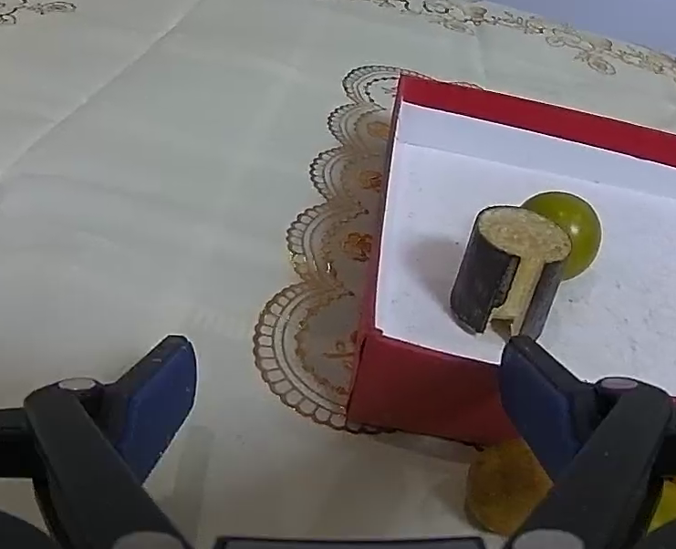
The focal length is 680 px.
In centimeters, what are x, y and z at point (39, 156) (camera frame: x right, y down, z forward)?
(-12.6, -4.7, 26.5)

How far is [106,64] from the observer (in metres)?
0.345

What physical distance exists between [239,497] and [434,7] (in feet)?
1.536

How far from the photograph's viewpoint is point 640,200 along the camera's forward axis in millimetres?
321

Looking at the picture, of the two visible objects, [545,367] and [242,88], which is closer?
[545,367]

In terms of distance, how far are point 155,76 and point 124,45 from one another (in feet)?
0.156

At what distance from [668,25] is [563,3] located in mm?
195

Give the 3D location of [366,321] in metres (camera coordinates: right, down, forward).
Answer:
(0.007, 0.012, 0.176)

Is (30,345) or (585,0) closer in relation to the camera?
(30,345)

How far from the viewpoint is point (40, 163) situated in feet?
0.853

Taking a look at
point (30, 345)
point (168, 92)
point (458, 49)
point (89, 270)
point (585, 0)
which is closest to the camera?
point (30, 345)

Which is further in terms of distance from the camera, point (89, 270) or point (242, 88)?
point (242, 88)

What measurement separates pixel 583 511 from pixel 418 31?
0.452m

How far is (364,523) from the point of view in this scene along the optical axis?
6.54 inches

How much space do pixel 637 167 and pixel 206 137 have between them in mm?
215

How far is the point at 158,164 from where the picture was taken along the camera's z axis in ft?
0.907

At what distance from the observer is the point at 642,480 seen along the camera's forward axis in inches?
2.99

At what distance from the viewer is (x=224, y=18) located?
428 millimetres

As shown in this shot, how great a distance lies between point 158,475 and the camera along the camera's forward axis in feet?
0.543

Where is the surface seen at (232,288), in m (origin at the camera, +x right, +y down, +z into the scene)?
(-0.035, 0.005, 0.227)

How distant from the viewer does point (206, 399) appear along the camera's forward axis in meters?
0.188

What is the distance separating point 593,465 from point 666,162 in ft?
0.953

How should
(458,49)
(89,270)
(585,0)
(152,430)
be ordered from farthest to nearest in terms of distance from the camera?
(585,0), (458,49), (89,270), (152,430)
